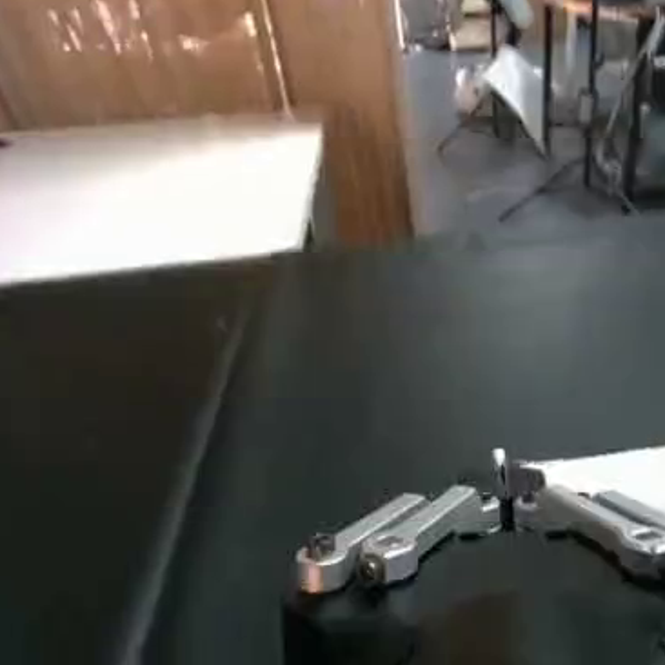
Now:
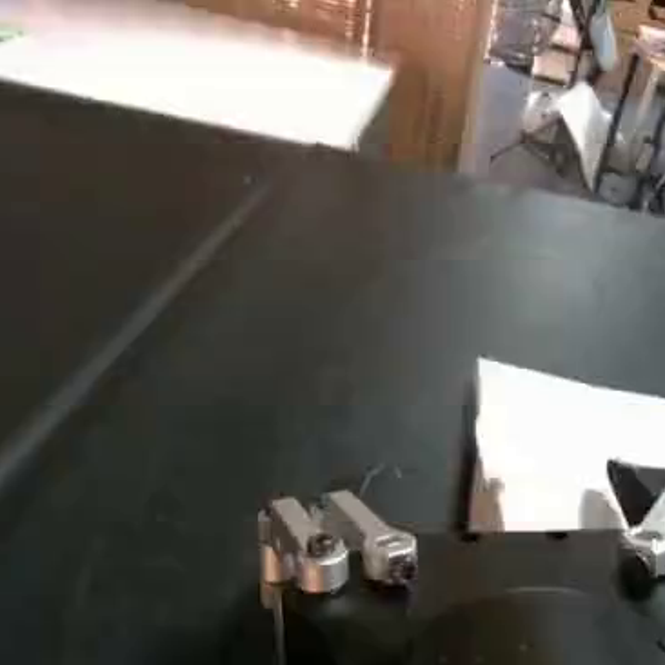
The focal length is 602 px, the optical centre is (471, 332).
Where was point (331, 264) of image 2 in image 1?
[327, 392]
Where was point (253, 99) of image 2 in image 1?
[199, 216]
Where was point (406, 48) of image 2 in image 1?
[326, 97]
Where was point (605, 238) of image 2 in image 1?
[573, 263]
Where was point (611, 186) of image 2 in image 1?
[561, 138]
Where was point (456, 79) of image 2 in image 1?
[383, 116]
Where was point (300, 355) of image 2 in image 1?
[329, 509]
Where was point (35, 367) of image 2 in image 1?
[98, 612]
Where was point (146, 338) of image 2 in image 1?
[186, 542]
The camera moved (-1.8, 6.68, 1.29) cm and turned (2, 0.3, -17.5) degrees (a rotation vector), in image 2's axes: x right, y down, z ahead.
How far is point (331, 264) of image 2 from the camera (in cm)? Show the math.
Same point in image 1: (327, 392)
Lens distortion: small
Without the rotation = (327, 392) rotated by (-2, -0.3, 17.5) degrees = (309, 366)
Disparity in y = 366 − 264 = 102 px
Pixels from centre = 366 − 332 = 34 px
Depth = (focal length × move down − pixels from centre × move ahead) / disparity = (602 × 6.68 − 34 × 1.29) / 102 = (4021.36 − 43.86) / 102 = 3977.5 / 102 = 39.0 cm
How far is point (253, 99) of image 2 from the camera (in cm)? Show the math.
Same point in image 1: (199, 216)
Lens distortion: small
Without the rotation = (199, 216) rotated by (-2, -0.3, 17.5) degrees = (242, 161)
Disparity in y = 161 − 99 = 62 px
Pixels from centre = 161 − 332 = -171 px
Depth = (focal length × move down − pixels from centre × move ahead) / disparity = (602 × 6.68 − (-171) × 1.29) / 62 = (4021.36 − (-220.59)) / 62 = 4241.95 / 62 = 68.4 cm
